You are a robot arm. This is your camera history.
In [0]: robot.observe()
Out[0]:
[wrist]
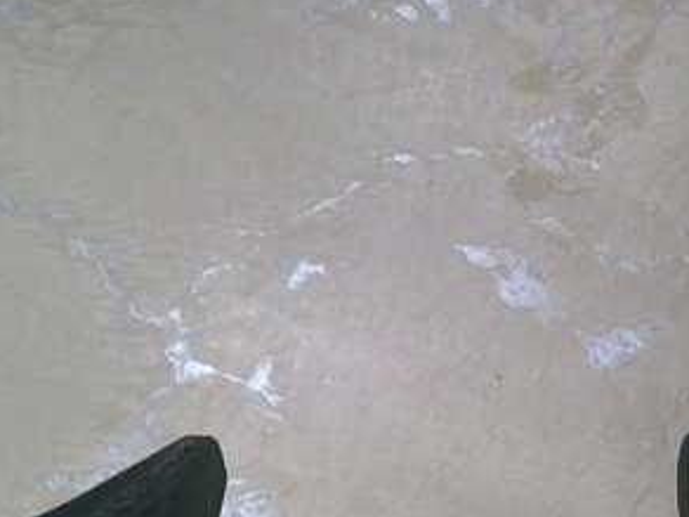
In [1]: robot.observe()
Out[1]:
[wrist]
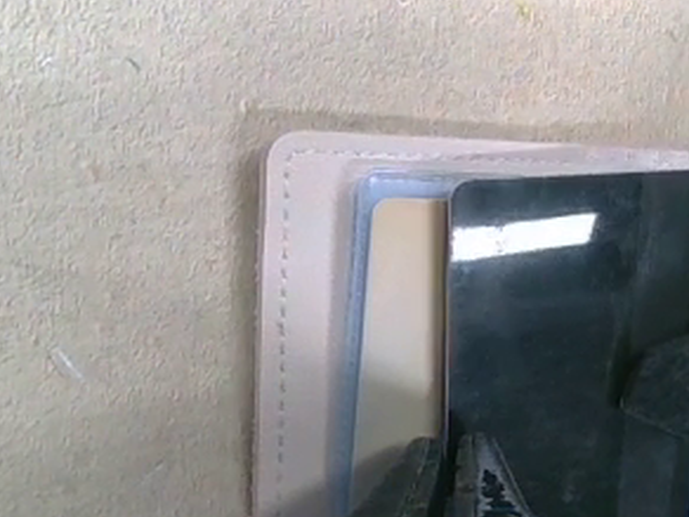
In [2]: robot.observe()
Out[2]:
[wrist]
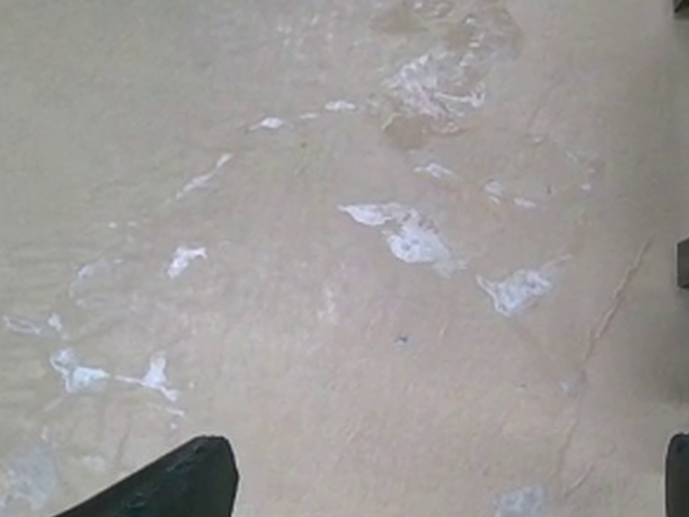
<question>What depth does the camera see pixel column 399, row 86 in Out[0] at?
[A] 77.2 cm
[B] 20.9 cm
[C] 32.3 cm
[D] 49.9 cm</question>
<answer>[C]</answer>
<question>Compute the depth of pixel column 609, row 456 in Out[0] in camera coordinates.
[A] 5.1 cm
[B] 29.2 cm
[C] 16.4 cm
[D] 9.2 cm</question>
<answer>[B]</answer>
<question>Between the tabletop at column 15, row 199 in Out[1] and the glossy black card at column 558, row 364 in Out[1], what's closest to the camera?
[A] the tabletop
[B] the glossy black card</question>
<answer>[A]</answer>
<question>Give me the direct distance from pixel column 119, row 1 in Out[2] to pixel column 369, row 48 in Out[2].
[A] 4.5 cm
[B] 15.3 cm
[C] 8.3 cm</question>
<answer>[C]</answer>
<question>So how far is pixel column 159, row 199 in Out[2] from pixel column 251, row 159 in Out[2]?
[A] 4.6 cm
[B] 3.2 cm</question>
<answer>[B]</answer>
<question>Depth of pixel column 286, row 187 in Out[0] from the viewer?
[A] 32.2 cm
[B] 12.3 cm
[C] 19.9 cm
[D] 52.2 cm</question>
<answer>[A]</answer>
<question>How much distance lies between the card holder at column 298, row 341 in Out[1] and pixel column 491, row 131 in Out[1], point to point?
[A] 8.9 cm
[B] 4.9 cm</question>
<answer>[B]</answer>
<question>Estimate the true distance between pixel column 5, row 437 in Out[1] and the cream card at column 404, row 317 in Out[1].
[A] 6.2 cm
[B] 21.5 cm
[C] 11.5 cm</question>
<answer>[A]</answer>
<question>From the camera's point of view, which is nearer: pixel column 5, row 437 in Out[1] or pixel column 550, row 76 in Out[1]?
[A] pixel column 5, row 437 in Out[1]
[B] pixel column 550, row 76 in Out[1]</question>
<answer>[A]</answer>
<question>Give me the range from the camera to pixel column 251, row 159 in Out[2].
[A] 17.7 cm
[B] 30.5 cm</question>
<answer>[B]</answer>
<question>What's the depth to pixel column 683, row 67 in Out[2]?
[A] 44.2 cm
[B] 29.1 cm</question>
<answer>[B]</answer>
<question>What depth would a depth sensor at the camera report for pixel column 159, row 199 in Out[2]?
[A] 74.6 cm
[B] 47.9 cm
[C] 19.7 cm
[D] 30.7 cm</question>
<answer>[D]</answer>
